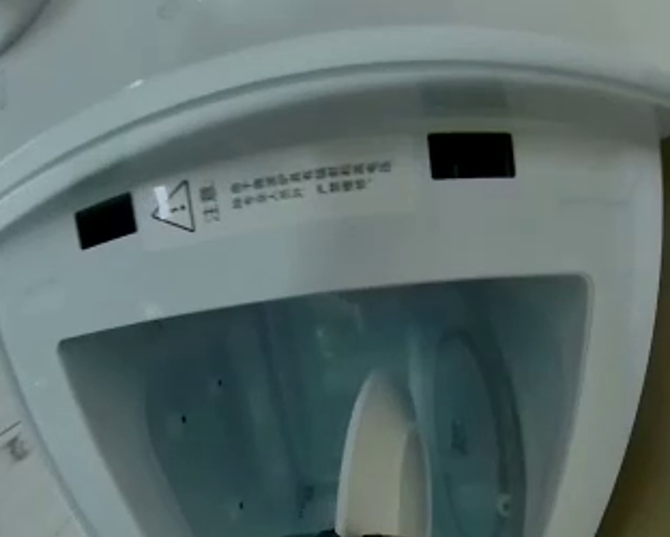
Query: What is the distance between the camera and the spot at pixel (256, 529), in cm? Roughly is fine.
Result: 24 cm
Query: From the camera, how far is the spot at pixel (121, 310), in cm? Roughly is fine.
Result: 9 cm
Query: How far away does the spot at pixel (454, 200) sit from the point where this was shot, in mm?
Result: 91 mm
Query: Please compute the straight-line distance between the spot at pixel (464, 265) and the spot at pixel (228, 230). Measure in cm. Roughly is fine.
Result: 7 cm
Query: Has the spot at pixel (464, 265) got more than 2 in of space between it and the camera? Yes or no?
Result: Yes
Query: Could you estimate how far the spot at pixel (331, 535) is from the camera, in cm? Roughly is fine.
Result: 8 cm
